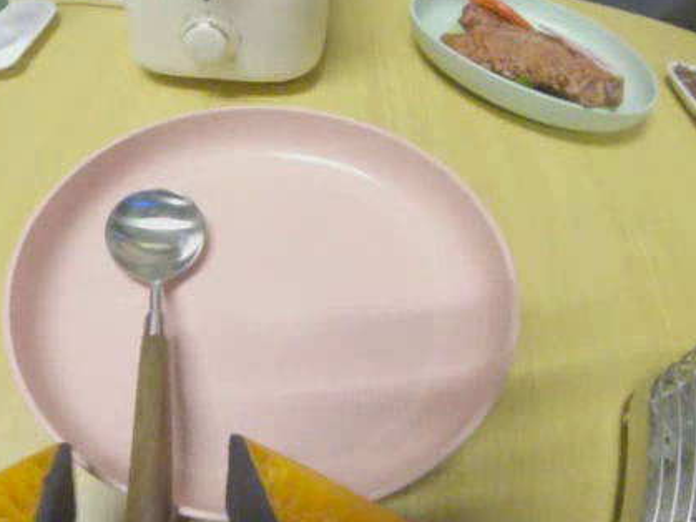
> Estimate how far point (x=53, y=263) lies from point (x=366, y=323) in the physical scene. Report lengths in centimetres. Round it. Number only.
14
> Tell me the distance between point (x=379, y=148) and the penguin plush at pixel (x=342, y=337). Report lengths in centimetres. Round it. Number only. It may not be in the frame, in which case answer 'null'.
null
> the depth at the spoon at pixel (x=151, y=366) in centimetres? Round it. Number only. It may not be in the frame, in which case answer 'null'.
17
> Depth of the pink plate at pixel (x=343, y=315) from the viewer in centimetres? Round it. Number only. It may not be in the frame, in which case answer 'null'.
23
